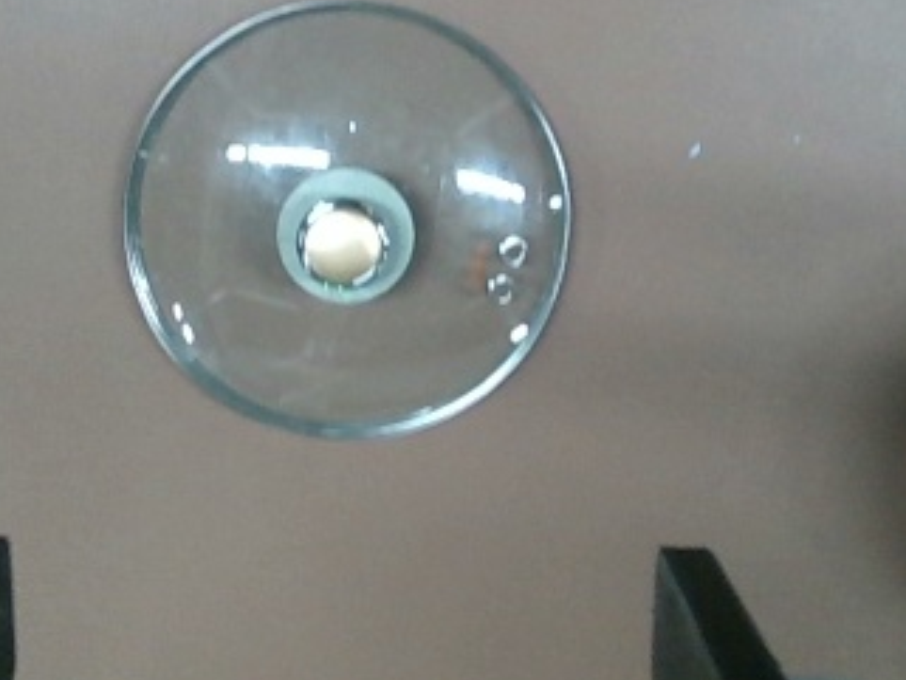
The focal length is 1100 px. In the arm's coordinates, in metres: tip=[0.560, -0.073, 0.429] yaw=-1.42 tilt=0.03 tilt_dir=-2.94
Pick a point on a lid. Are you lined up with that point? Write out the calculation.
Lid: pixel (348, 196)
Where the gripper would land: (382, 232)
Gap right in the image: about -0.017 m
Gap up in the image: about 0.017 m
Image right, in the arm's axes = (cos(yaw), sin(yaw)) = (cos(-1.42), sin(-1.42)) = (0.150, -0.989)
Image up, in the arm's axes = (-sin(yaw), cos(yaw)) = (0.989, 0.150)
Move = gap right * image right + gap up * image up = -0.017 * (0.150, -0.989) + 0.017 * (0.989, 0.150) = (0.014, 0.019) m
Target = tip + move = (0.560, -0.073) + (0.014, 0.019) = (0.574, -0.054) m
Distance to move = sqrt(0.014^2 + 0.019^2) = 0.024 m
Lined up (within 0.02 m)? 0.024 >= 0.02, so no
